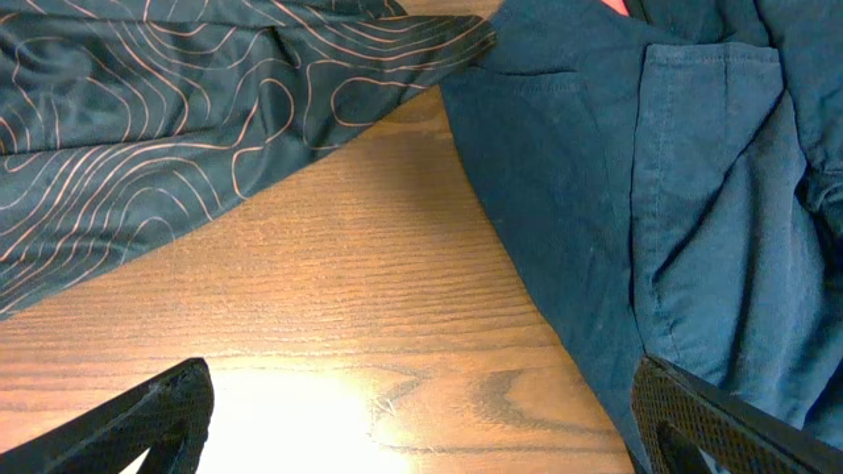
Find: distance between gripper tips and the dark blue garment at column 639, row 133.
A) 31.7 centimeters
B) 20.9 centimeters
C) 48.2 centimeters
A
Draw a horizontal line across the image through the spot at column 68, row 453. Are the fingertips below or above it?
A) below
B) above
B
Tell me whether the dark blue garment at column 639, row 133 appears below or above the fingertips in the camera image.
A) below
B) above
B
